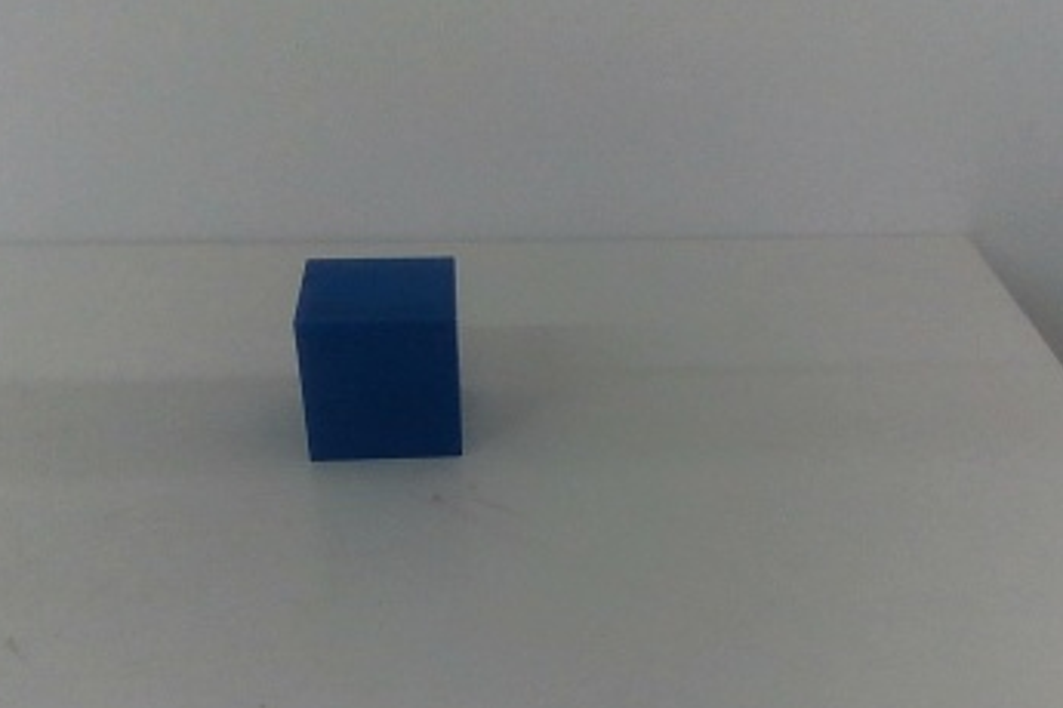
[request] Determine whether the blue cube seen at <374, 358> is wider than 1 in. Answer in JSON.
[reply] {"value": true}
